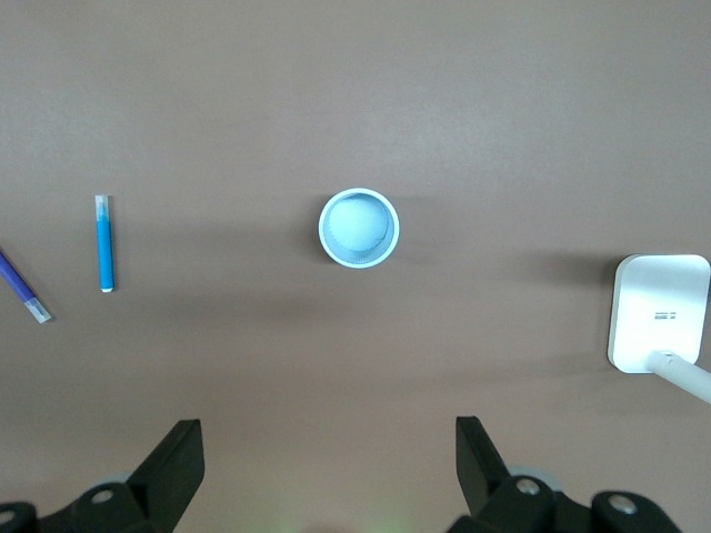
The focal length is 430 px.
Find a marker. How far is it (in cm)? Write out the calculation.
Pixel: (102, 200)
Opposite edges: (101, 195), (107, 290)
Apparent size = sqrt((107 - 101)^2 + (290 - 195)^2) = 95 px
Real size: about 12.9 cm
Distance from the camera = focal length * real size / apparent size = 430 * 12.9 / 95 = 58.4 cm
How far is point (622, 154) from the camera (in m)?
0.56
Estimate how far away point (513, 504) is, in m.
0.10
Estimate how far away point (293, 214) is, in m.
0.57
